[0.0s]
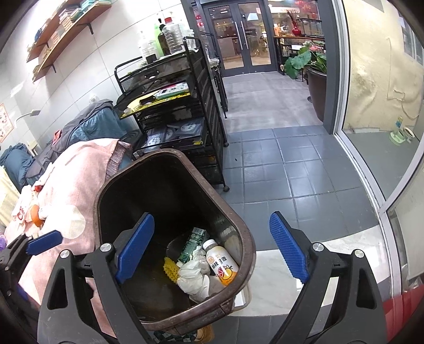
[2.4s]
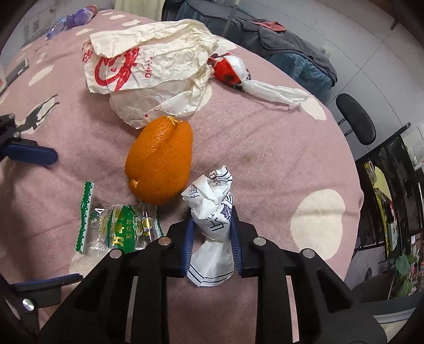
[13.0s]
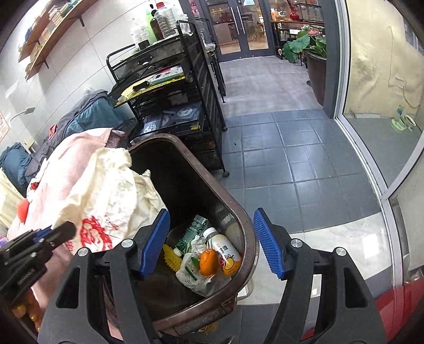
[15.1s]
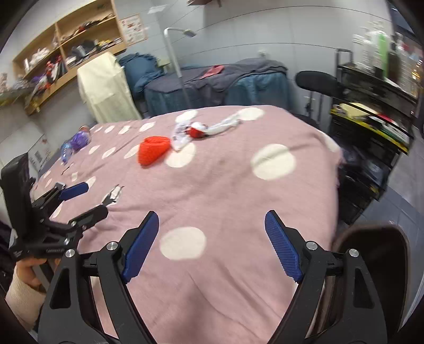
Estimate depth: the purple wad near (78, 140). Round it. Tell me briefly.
Estimated at 68 cm.
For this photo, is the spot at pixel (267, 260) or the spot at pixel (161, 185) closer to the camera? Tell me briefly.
The spot at pixel (267, 260) is closer.
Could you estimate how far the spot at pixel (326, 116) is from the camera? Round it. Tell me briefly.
It's roughly 83 cm from the lens.
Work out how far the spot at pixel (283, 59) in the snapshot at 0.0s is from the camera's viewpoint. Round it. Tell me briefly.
That's 287 cm.
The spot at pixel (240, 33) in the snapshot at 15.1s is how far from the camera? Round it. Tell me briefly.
It's roughly 104 cm from the lens.
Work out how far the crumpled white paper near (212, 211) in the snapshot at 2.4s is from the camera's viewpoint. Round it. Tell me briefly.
That's 10 cm.
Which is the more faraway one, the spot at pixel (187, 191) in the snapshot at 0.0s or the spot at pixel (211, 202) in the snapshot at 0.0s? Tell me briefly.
the spot at pixel (187, 191) in the snapshot at 0.0s
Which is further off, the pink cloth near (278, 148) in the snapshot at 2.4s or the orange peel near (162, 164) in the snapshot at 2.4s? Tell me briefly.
It's the pink cloth.
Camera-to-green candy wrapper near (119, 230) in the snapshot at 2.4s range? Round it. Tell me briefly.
The depth is 11 cm.
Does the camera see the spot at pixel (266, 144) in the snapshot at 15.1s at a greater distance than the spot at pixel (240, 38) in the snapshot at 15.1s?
no
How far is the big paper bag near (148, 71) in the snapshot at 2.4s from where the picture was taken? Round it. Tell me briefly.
Depth: 11 cm.
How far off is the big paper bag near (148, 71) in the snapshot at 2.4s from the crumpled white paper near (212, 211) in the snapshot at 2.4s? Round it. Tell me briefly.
It's about 12 cm.
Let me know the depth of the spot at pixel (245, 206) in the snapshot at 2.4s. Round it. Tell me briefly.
Looks like 13 cm.
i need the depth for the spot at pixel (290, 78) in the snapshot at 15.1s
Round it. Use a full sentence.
The spot at pixel (290, 78) in the snapshot at 15.1s sits about 98 cm away.
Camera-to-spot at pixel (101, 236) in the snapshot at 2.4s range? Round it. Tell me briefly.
11 cm from the camera.
